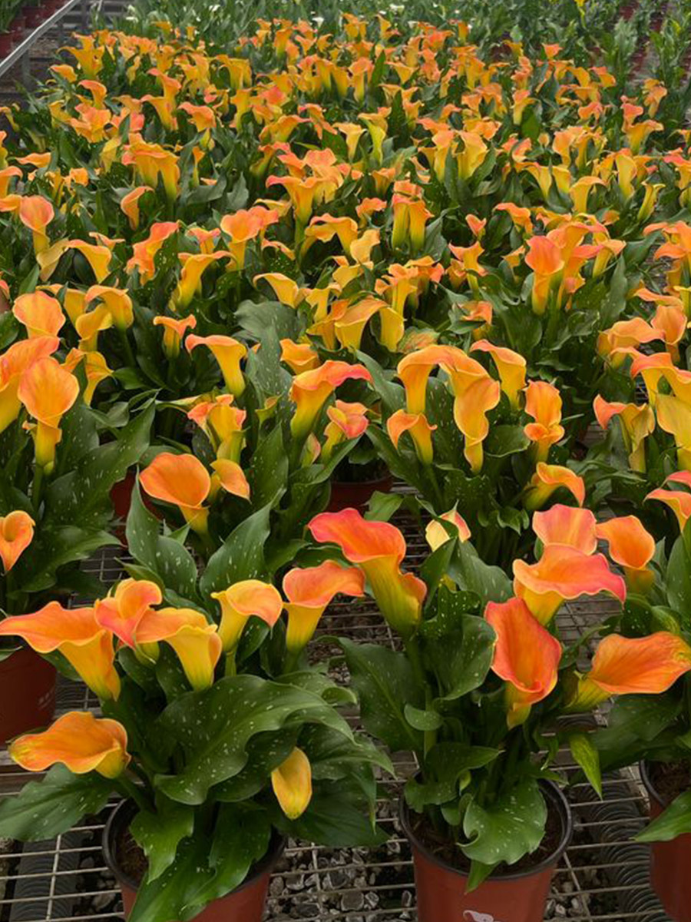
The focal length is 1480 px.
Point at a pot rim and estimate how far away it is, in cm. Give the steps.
Location: (127, 881)
Endpoints: (101, 840), (275, 865)
Size in pixels = √((275 − 101)² + (865 − 840)²) = 176 px
Physical size ≈ 14.8 cm
Distance from the camera = focal length × physical size / size in pixels = 1480 × 14.8 / 176 = 124.5 cm
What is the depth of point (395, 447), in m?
1.583
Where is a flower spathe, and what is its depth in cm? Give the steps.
Location: (376, 563)
Endpoints: (336, 512), (419, 621)
Size in pixels = √((419 − 336)² + (621 − 512)²) = 137 px
Physical size ≈ 11.3 cm
Distance from the camera = focal length × physical size / size in pixels = 1480 × 11.3 / 137 = 122.1 cm
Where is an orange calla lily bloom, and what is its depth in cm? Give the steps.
Location: (522, 658)
Endpoints: (512, 598), (527, 718)
Size in pixels = √((527 − 512)² + (718 − 598)²) = 121 px
Physical size ≈ 9.5 cm
Distance from the camera = focal length × physical size / size in pixels = 1480 × 9.5 / 121 = 116.2 cm
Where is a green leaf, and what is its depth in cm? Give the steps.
Location: (233, 734)
Endpoints: (156, 780), (318, 695)
Size in pixels = √((318 − 156)² + (780 − 695)²) = 183 px
Physical size ≈ 14.7 cm
Distance from the camera = focal length × physical size / size in pixels = 1480 × 14.7 / 183 = 118.9 cm
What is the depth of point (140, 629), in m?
1.119
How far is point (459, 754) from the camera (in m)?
1.248
